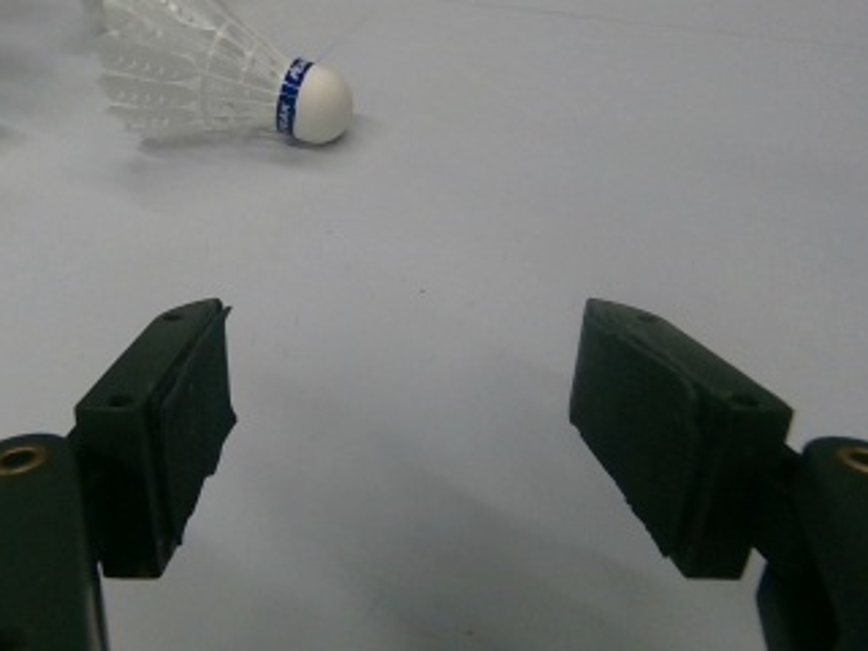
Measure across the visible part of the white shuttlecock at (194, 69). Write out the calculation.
True size ≈ 7.5 cm
Edges: (103, 66), (336, 74)
Apparent size = √((336 - 103)² + (74 - 66)²) = 233 px
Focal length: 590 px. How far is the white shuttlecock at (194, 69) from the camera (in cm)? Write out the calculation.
Depth = focal length × true size / apparent size = 590 × 7.5 / 233 = 19.0 cm
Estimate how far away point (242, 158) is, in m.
0.213
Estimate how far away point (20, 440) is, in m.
0.069
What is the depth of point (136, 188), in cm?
20.9
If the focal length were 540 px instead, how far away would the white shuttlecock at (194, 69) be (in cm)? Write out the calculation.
Depth = focal length × true size / apparent size = 540 × 7.5 / 233 = 17.4 cm
